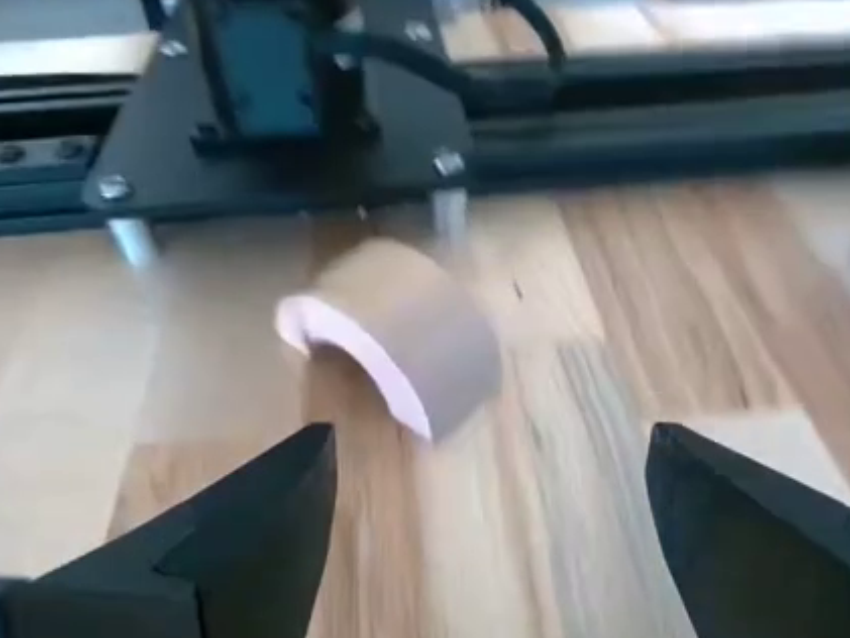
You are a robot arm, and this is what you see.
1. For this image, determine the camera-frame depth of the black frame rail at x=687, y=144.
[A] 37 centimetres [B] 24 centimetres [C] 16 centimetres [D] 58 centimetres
[B] 24 centimetres
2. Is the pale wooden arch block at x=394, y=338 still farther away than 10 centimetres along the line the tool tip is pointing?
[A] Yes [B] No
[B] No
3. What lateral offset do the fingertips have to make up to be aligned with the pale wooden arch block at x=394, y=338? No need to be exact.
left by 2 centimetres
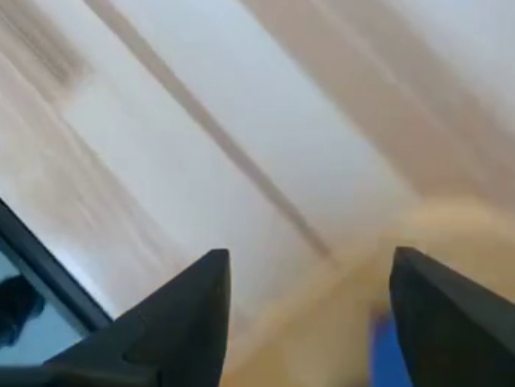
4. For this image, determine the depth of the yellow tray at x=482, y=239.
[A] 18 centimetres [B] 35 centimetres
[A] 18 centimetres
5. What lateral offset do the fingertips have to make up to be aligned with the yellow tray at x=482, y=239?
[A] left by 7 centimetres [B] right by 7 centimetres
[B] right by 7 centimetres
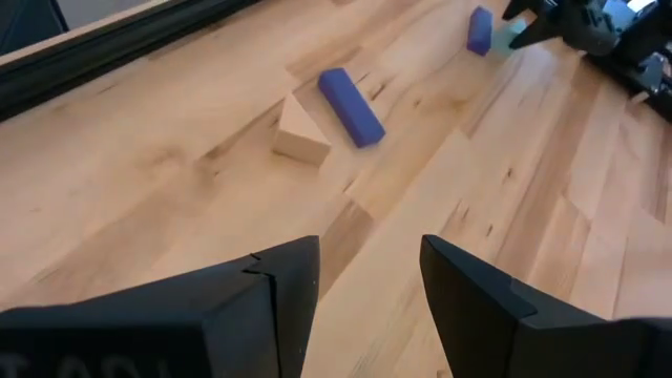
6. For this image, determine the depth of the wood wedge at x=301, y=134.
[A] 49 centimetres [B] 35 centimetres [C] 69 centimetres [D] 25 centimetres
[D] 25 centimetres
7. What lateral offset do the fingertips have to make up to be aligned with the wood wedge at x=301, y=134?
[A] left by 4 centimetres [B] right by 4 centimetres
[A] left by 4 centimetres
